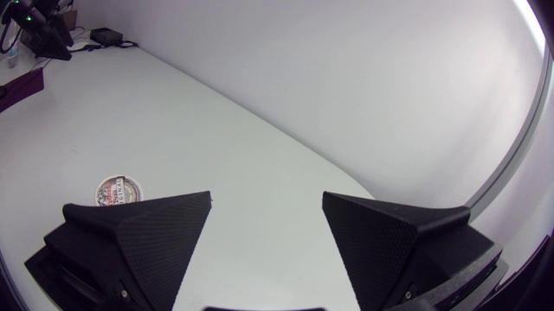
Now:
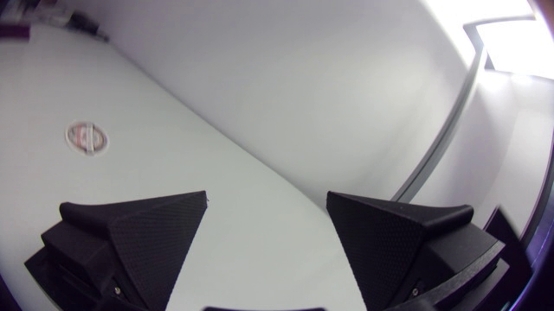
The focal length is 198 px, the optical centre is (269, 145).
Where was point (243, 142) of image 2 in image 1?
[305, 138]
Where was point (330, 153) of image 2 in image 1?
[402, 149]
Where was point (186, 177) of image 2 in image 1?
[235, 217]
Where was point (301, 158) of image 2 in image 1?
[370, 154]
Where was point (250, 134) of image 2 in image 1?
[313, 129]
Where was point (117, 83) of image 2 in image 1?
[149, 100]
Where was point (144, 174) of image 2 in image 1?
hidden
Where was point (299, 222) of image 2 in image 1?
hidden
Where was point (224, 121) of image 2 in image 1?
[282, 116]
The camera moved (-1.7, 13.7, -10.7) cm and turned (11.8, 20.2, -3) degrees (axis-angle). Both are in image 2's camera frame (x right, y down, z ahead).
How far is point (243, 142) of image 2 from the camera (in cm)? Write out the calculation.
Same point in image 1: (305, 138)
Lens distortion: small
Corrected for the turn = (305, 138) rotated by (-11.8, -20.2, 3) degrees = (233, 180)
Parallax in y = 180 − 142 = 38 px
Pixels from centre = 180 − 145 = 35 px
Depth = (focal length × move down − pixels from centre × move ahead) ÷ parallax = (198 × 13.7 − 35 × (-10.7)) ÷ 38 = (2712.6 − (-374.5)) ÷ 38 = 3087.1 ÷ 38 = 81.2 cm
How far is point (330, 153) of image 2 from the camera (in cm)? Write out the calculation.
Same point in image 1: (402, 149)
Lens distortion: too large to triangulate
Depth ≈ 82.2 cm
